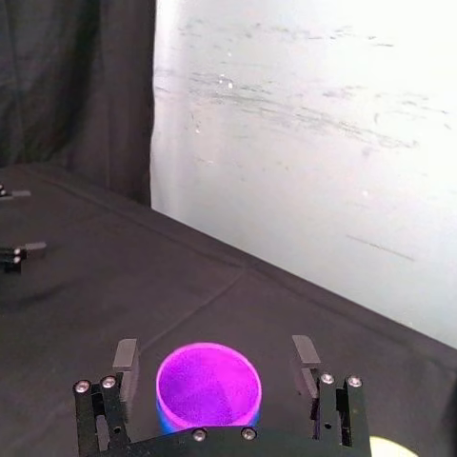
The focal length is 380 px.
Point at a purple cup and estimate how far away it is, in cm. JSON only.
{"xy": [208, 385], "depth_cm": 26.0}
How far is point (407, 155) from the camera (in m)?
0.594
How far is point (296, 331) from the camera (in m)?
0.405
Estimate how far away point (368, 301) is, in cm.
71.9
